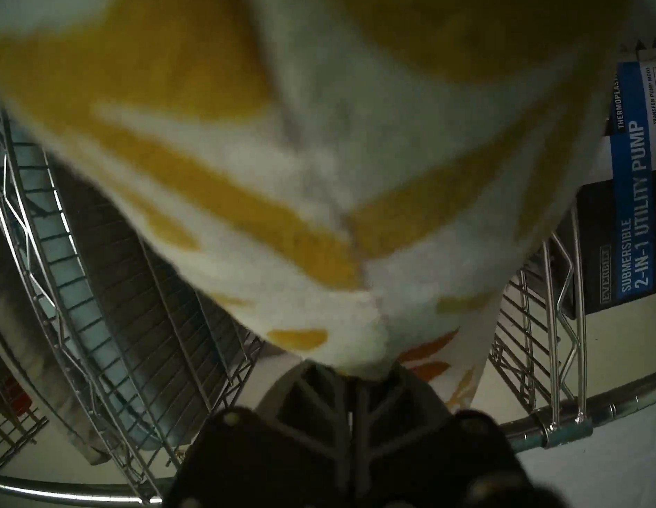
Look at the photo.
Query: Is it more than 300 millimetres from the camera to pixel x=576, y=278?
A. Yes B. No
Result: B.
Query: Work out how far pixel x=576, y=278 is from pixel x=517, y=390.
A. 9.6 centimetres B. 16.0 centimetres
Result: B.
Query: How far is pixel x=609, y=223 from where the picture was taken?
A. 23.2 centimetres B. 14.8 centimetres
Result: A.
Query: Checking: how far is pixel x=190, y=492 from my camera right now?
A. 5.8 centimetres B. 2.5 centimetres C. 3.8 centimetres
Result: A.
